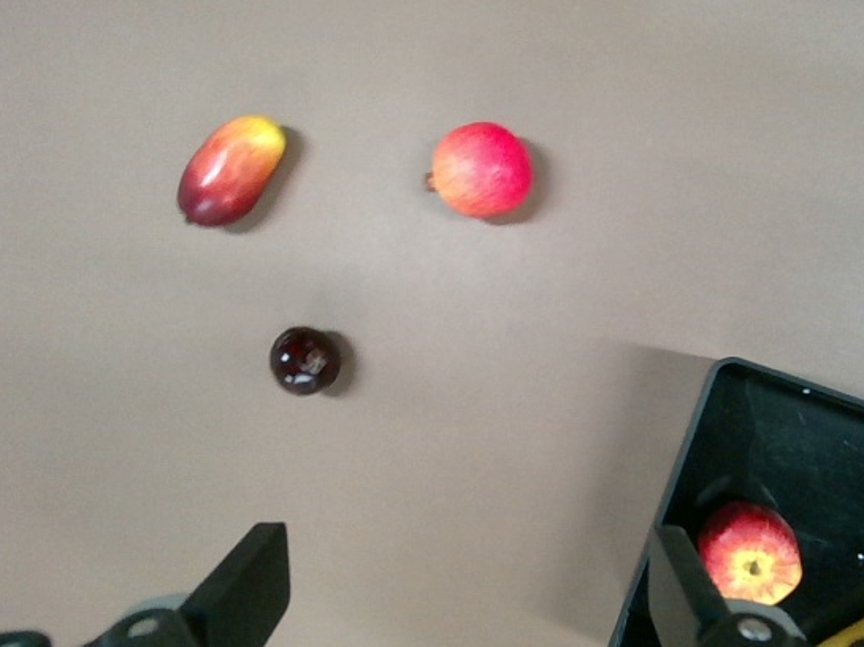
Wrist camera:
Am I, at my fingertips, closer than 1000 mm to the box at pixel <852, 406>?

Yes.

